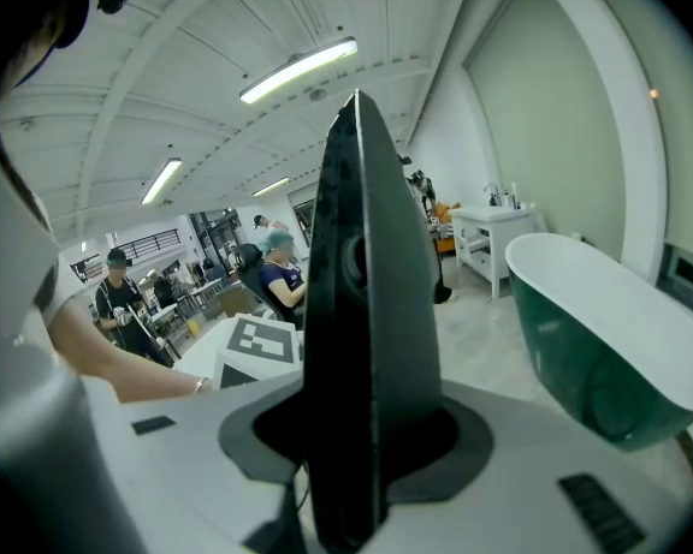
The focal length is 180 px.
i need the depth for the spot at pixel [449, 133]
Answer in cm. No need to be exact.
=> 208 centimeters
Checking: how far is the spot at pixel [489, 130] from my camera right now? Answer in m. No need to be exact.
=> 1.36 meters
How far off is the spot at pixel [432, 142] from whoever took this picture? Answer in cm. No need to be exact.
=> 281 centimeters
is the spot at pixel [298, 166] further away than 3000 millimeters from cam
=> yes
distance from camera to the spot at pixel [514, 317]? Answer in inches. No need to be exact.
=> 43 inches
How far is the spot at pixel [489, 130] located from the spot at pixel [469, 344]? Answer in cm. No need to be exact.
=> 229 centimeters
